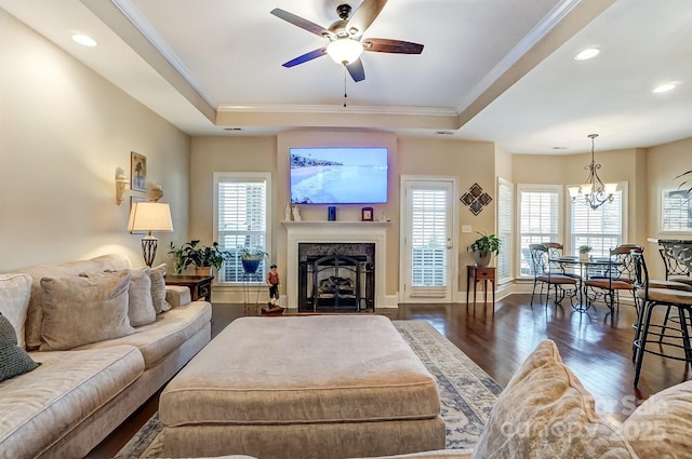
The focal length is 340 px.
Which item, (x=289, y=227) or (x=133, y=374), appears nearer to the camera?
(x=133, y=374)

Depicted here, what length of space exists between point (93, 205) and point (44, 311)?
4.68 ft

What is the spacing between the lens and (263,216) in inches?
223

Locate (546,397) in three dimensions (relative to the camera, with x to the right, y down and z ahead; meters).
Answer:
(0.42, 0.35, 0.72)

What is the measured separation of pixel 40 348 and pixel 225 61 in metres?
2.99

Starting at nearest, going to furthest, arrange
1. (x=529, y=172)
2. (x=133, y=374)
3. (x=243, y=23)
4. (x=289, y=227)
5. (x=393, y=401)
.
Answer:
1. (x=393, y=401)
2. (x=133, y=374)
3. (x=243, y=23)
4. (x=289, y=227)
5. (x=529, y=172)

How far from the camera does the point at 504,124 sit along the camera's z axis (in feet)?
15.7

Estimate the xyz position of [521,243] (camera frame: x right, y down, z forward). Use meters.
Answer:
(3.30, 0.26, 6.47)

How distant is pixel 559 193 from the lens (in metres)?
6.56

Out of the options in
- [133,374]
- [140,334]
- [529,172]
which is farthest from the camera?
[529,172]

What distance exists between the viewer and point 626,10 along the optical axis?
2.34 meters

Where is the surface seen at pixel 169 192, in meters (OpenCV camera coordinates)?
(-2.49, -0.52, 4.86)

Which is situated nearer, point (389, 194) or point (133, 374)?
point (133, 374)

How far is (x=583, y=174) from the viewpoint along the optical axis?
6391mm

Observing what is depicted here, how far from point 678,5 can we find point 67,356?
4427mm

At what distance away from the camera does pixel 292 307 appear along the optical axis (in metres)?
5.27

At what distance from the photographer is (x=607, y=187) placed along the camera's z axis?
17.8 feet

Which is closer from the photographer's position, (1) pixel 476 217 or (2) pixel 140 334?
(2) pixel 140 334

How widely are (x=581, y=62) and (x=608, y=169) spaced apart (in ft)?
13.6

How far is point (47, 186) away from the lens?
2795 mm

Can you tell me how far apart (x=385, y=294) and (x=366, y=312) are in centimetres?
52

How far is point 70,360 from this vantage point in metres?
1.93

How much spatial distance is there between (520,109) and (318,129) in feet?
9.04
